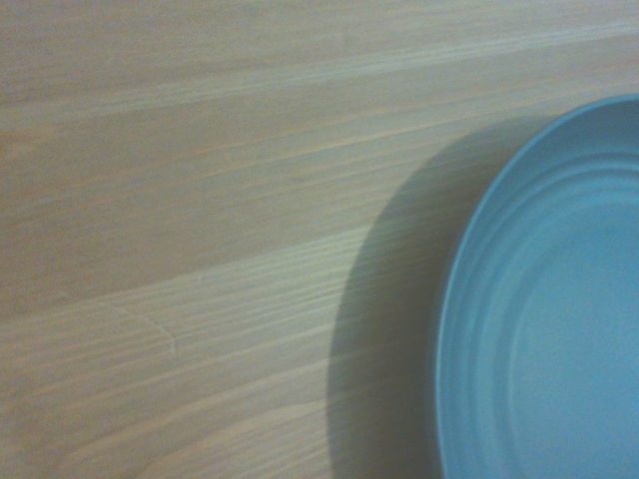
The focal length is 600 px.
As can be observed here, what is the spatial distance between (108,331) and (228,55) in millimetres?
87

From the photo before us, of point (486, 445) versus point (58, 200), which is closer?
point (58, 200)

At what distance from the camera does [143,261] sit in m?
0.162

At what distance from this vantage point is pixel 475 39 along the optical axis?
216 millimetres

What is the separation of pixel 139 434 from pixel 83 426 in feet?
0.044

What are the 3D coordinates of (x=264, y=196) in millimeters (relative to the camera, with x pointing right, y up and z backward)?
(-16, 13, -177)

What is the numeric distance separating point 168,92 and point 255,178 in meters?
0.034

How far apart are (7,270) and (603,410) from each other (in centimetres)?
18.2

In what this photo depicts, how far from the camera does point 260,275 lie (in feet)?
0.566

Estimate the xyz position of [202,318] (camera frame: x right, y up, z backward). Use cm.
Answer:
(-3.2, -2.2, -16.5)

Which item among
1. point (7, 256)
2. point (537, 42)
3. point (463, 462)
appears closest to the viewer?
point (7, 256)

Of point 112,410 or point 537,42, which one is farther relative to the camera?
point 537,42

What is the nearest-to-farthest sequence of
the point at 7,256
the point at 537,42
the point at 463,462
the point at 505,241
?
1. the point at 7,256
2. the point at 463,462
3. the point at 505,241
4. the point at 537,42

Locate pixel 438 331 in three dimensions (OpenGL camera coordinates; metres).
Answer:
(0.031, -0.024, -0.158)

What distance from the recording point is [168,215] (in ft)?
0.547

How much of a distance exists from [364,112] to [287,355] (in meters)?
0.081

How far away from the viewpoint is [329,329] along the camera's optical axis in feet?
0.579

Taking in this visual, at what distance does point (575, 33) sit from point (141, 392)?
200mm

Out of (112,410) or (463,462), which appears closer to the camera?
(112,410)

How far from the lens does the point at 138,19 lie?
17.5 centimetres

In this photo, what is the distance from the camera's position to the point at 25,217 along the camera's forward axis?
6.07 inches

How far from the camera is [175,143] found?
6.75 inches

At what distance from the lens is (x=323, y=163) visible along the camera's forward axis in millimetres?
186
